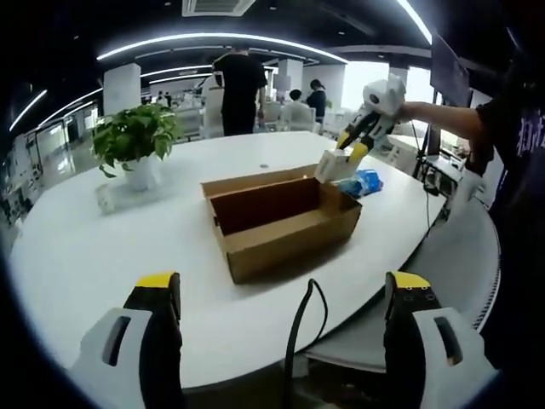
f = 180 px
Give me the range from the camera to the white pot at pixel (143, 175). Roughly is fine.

Close to 0.49 meters.

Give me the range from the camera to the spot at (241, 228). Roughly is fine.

Close to 0.41 meters.

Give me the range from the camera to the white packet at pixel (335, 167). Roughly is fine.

Close to 0.32 meters.

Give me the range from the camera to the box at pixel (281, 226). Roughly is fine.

Close to 0.43 meters.

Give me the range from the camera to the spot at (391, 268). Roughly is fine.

Close to 0.32 meters.

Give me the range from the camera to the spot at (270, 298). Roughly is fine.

Close to 0.27 meters.

